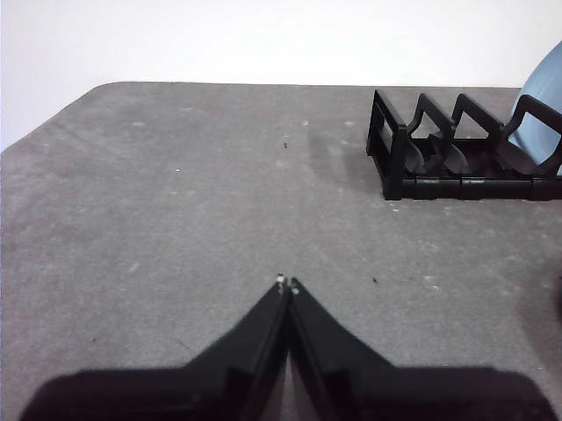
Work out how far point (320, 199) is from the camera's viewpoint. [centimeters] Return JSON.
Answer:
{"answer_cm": 40.2}
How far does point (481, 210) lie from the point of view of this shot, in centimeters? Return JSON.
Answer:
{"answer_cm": 39.1}
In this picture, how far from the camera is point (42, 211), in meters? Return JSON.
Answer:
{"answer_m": 0.376}
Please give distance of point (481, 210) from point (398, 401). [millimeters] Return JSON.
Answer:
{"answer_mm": 382}
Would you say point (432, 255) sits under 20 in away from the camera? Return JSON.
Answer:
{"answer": true}
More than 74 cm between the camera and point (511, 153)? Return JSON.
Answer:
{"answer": false}
